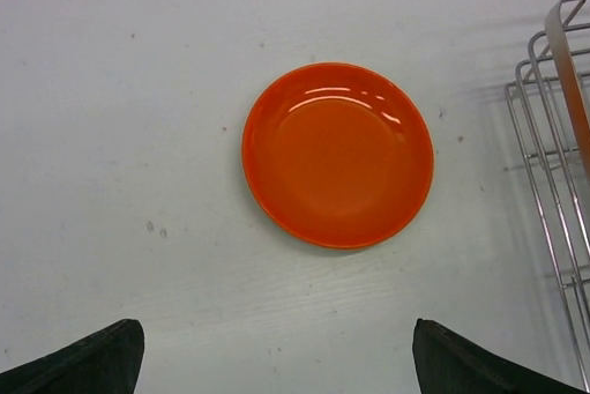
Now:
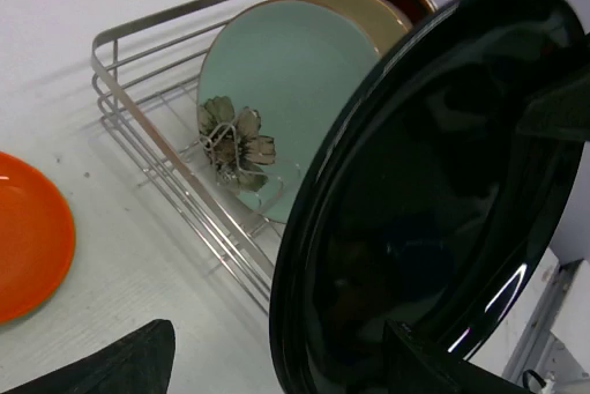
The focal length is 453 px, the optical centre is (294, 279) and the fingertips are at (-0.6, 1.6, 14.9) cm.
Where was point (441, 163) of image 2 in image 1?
out of view
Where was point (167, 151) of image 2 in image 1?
[585, 140]
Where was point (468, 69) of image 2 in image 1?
out of view
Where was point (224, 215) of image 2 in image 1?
out of view
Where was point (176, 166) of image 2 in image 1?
[583, 161]
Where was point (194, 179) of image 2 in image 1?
out of view
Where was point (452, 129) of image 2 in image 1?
out of view
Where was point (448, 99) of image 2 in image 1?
out of view
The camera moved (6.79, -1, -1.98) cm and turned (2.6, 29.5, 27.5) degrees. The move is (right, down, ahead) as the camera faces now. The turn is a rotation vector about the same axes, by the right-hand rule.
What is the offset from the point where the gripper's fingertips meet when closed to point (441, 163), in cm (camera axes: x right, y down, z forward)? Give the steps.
Same point in image 1: out of view, so can't triangulate
Depth by eye ≈ 16.0 cm
Right of the camera = (x - centre x) * depth / focal length = (441 - 294) * 16.0 / 453 = 5.2 cm
Down from the camera = (y - centre y) * depth / focal length = (163 - 279) * 16.0 / 453 = -4.1 cm
From the fingertips = (right, down, depth) - fingertips = (5.2, -4.1, 16.0) - (-0.6, 1.6, 14.9) = (5.8, -5.7, 1.1) cm
Between the fingers? no
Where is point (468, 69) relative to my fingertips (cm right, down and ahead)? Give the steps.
Same point in image 1: out of view, so can't triangulate
Depth by eye ≈ 13.5 cm
Right of the camera = (x - centre x) * depth / focal length = (468 - 294) * 13.5 / 453 = 5.2 cm
Down from the camera = (y - centre y) * depth / focal length = (69 - 279) * 13.5 / 453 = -6.3 cm
From the fingertips = (right, down, depth) - fingertips = (5.2, -6.3, 13.5) - (-0.6, 1.6, 14.9) = (5.8, -7.9, -1.4) cm
Between the fingers? no
